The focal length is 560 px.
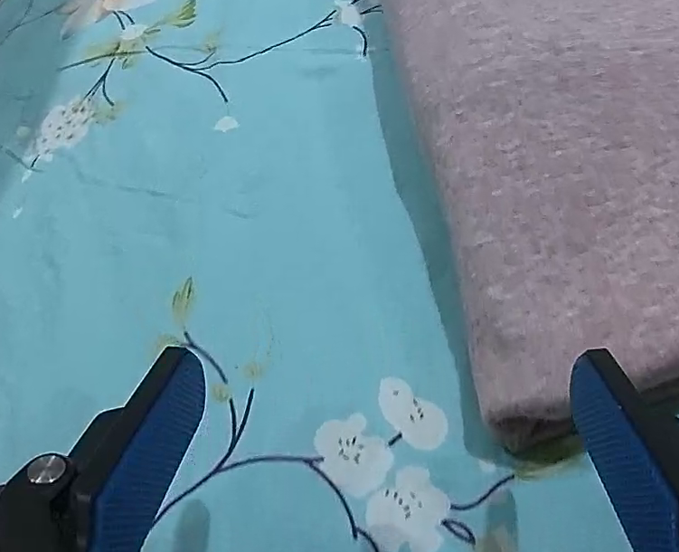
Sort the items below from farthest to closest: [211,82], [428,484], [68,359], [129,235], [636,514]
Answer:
[211,82]
[129,235]
[68,359]
[428,484]
[636,514]

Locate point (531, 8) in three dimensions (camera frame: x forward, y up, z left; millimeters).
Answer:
(197, 107, -77)

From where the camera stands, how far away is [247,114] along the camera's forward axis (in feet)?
0.879

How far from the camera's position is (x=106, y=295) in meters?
0.223

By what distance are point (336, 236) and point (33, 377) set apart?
0.142 metres

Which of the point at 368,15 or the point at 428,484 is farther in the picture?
the point at 368,15

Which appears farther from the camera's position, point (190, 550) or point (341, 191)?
point (341, 191)

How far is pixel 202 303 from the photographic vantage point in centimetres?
21.4

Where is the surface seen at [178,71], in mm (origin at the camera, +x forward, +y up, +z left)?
(296, 114, 94)

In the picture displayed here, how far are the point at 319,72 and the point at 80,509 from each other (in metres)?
0.250

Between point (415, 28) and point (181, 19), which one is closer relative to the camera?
point (415, 28)

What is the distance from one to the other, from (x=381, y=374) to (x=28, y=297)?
16.4 centimetres

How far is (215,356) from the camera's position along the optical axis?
20.1cm

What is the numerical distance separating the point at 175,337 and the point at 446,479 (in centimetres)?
11.2

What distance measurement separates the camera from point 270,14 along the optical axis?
0.312m

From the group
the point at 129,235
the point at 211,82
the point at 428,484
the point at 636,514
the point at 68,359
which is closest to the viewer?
the point at 636,514

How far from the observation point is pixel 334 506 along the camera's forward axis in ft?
0.539

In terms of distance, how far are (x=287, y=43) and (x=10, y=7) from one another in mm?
308

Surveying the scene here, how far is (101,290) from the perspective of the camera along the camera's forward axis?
0.739ft

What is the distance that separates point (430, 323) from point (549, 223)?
54 millimetres

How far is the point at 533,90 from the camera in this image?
0.591 ft

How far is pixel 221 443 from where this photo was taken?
0.599 feet

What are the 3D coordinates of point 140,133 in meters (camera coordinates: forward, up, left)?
(0.274, 0.072, 0.106)
